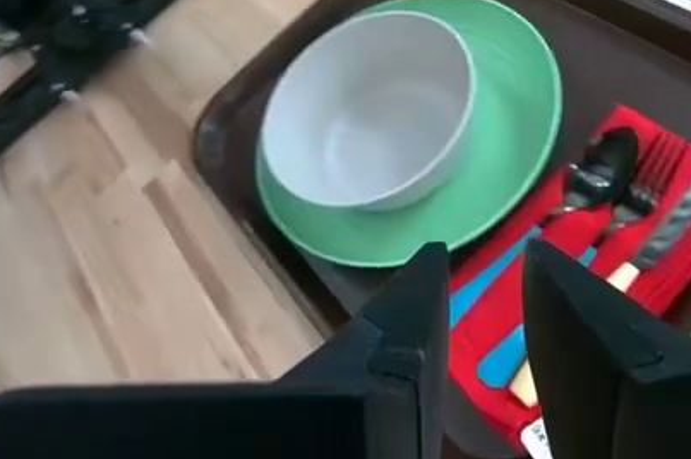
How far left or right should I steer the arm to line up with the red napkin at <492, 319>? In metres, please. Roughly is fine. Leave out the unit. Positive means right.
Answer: 0.03
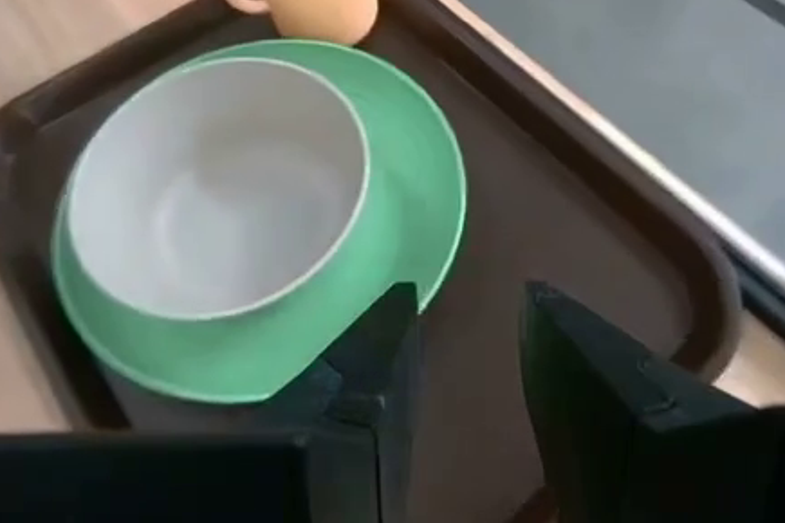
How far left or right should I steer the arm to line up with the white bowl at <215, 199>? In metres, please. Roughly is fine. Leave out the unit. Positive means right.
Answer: -0.14
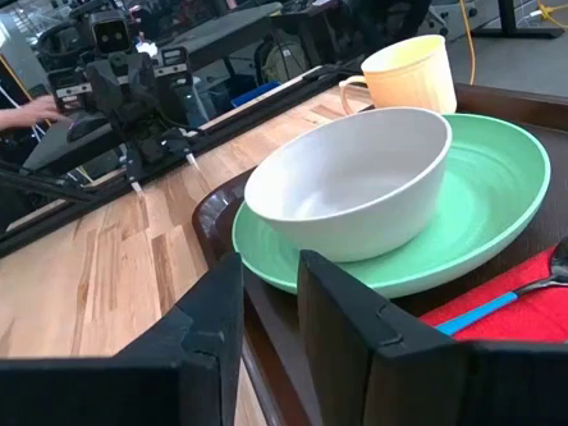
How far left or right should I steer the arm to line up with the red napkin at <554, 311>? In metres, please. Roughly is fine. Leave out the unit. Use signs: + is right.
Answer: 0.17
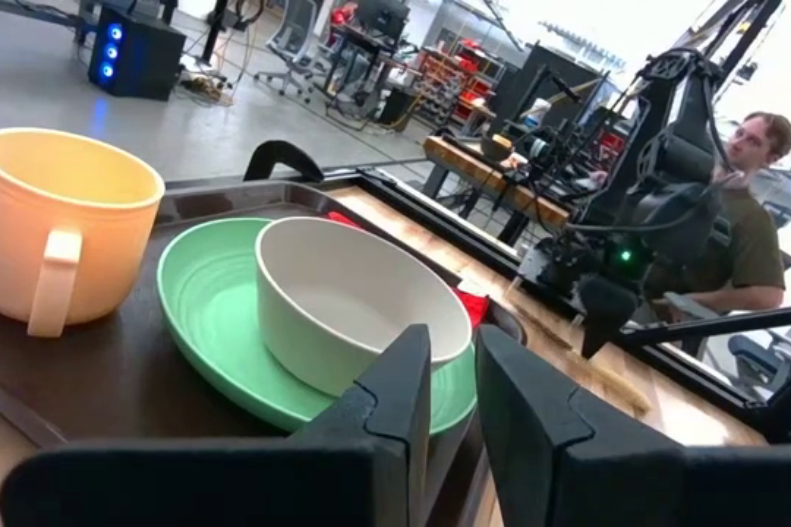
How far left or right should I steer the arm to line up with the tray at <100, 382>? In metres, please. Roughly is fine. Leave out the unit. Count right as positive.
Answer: -0.18
